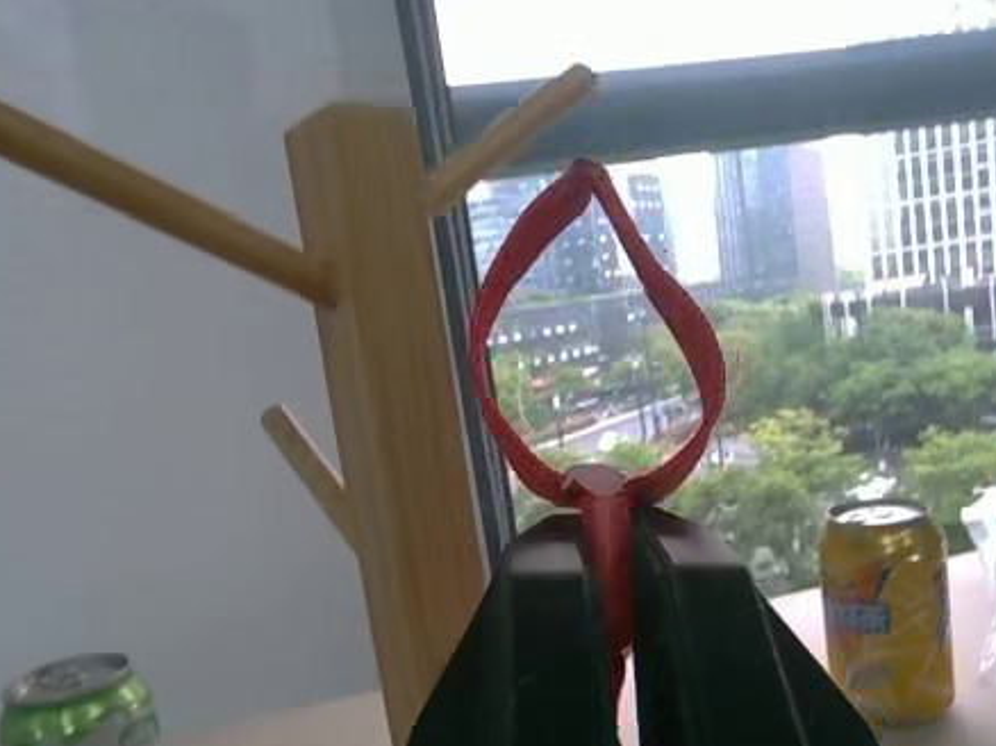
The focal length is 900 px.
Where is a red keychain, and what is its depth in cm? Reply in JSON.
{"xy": [592, 487], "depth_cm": 10.0}
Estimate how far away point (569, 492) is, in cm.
10.1
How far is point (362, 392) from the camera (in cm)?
18.8
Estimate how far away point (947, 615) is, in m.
0.460
